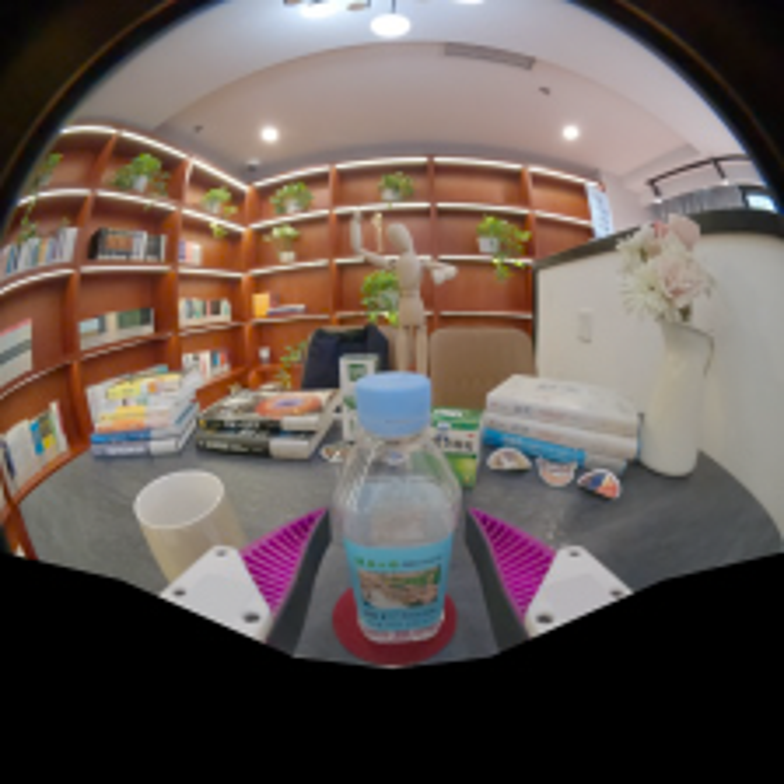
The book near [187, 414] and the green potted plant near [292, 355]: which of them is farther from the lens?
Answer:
the green potted plant
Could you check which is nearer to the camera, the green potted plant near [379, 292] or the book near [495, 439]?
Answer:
the book
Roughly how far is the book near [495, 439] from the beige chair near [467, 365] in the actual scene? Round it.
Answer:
64 cm
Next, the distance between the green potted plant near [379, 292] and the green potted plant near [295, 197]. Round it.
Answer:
111 cm
